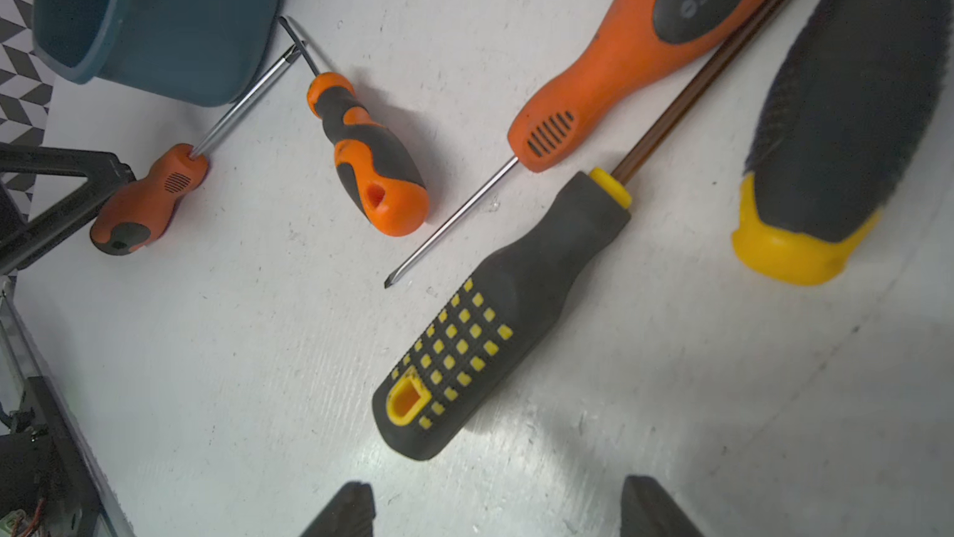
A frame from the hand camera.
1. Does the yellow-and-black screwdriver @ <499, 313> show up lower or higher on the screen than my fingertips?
higher
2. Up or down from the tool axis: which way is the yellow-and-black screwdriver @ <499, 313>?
up
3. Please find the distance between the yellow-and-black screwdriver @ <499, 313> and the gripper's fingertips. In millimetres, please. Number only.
39
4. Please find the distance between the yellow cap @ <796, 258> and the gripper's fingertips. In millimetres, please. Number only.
77
